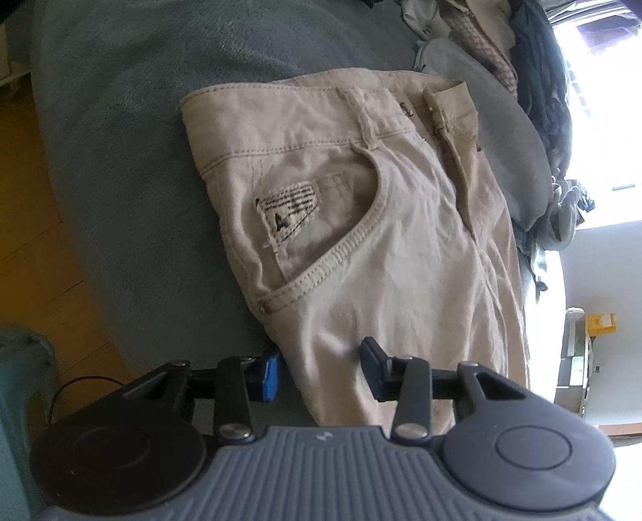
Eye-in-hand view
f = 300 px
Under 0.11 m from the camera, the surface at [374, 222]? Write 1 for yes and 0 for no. 0
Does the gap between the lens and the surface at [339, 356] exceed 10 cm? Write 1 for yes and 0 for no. 1
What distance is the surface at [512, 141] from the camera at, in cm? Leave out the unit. 39.1
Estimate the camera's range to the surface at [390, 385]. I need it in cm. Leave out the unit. 9.8
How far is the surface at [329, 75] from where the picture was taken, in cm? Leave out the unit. 17.7
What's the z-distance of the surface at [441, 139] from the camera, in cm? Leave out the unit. 26.2
